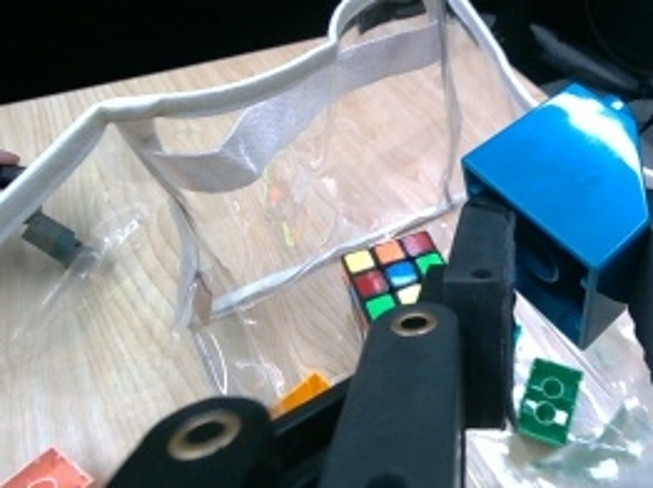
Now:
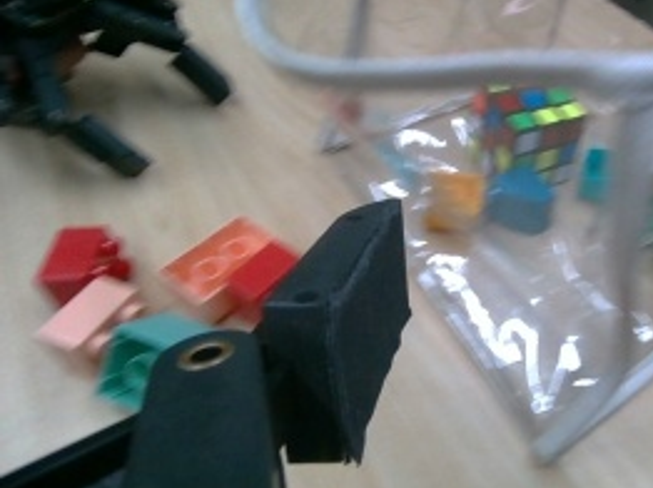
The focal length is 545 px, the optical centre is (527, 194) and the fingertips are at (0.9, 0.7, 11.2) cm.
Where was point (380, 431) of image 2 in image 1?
out of view
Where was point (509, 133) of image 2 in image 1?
[368, 321]
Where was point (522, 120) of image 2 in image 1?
[380, 306]
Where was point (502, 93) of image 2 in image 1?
[362, 273]
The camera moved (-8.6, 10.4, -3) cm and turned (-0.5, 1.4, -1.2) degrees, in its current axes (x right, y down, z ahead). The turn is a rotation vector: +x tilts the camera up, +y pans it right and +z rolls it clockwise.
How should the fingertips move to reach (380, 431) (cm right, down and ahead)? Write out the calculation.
Same point in image 1: out of view, so can't triangulate
Estimated depth ≈ 24.6 cm
Right of the camera = (x - centre x) · depth / focal length = (380 - 527) · 24.6 / 545 = -6.6 cm
Down from the camera = (y - centre y) · depth / focal length = (431 - 194) · 24.6 / 545 = 10.7 cm
From the fingertips = (right, down, depth) - fingertips = (-6.6, 10.7, 24.6) - (0.9, 0.7, 11.2) = (-7.5, 10.0, 13.4) cm
Between the fingers? no
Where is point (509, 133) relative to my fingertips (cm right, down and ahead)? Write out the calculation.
Same point in image 1: (368, 321)
Lens distortion: small
Without the rotation = (368, 321) rotated by (0.5, -1.4, 1.2) degrees = (351, 313)
Disparity in y = 313 - 133 = 180 px
Pixels from centre = 313 - 194 = 119 px
Depth = (focal length · move down - pixels from centre · move ahead) / disparity = (545 · 10.4 - 119 · (-3)) / 180 = (5668 - (-357)) / 180 = 6025 / 180 = 33.5 cm
Right of the camera = (x - centre x) · depth / focal length = (509 - 527) · 33.5 / 545 = -1.1 cm
Down from the camera = (y - centre y) · depth / focal length = (133 - 194) · 33.5 / 545 = -3.7 cm
From the fingertips = (right, down, depth) - fingertips = (-1.1, -3.7, 33.5) - (0.9, 0.7, 11.2) = (-2.0, -4.4, 22.3) cm
Between the fingers? no
